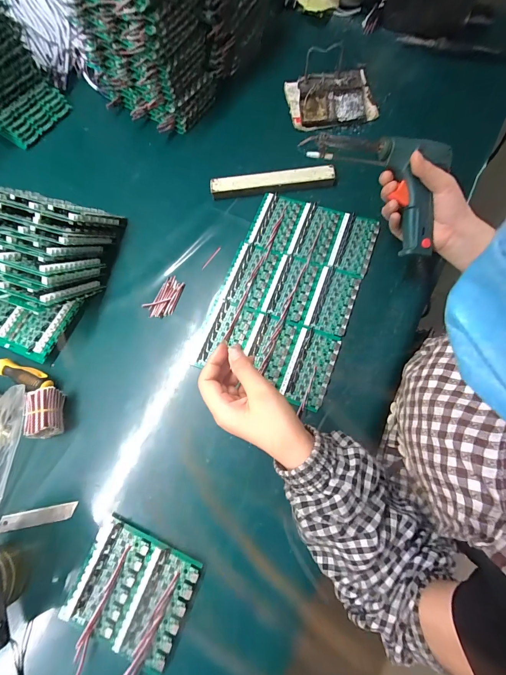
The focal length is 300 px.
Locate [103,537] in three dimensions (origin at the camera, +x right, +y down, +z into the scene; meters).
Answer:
(-0.172, 0.230, 0.349)

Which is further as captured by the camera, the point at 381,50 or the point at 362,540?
the point at 381,50

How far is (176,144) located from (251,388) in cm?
47.5

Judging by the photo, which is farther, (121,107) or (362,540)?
(121,107)

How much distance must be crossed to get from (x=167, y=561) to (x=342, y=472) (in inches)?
8.88

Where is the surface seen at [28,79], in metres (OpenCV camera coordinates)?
(-0.392, -0.451, 0.531)

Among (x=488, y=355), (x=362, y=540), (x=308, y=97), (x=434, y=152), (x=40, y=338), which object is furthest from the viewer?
(x=308, y=97)

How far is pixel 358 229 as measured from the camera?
0.46 meters

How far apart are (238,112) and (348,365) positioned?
502 millimetres

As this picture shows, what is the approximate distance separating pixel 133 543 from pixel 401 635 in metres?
0.28

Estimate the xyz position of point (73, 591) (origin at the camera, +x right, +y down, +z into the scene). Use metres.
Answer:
(-0.195, 0.277, 0.331)

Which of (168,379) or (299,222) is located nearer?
(168,379)

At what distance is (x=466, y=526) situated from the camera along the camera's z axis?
0.746 ft

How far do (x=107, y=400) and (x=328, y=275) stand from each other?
1.167 ft

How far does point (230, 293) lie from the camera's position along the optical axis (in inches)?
17.51

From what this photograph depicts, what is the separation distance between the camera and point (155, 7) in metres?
0.40

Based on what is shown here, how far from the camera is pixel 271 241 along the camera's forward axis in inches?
18.16

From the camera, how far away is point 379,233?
457 millimetres

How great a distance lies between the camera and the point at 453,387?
27.8 centimetres

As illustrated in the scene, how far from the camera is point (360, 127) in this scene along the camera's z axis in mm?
527

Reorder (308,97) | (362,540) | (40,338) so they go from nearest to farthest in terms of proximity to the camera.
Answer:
(362,540)
(40,338)
(308,97)

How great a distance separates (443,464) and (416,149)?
35.2 cm

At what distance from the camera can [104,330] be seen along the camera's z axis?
1.461 ft
